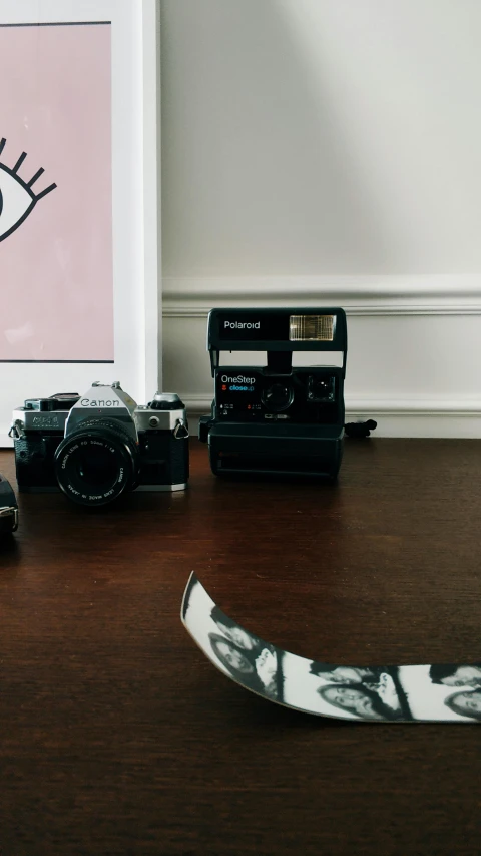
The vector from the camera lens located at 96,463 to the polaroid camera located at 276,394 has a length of 17.5 centimeters.
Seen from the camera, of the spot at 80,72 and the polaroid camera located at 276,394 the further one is the spot at 80,72.
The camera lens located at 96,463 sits 75.9 centimeters from the camera.
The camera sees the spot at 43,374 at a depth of 100.6 centimeters.
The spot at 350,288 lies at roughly 104.5 centimeters from the camera.
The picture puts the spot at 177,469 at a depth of 81.3 centimeters.
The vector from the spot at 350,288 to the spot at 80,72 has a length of 34.5 centimeters.
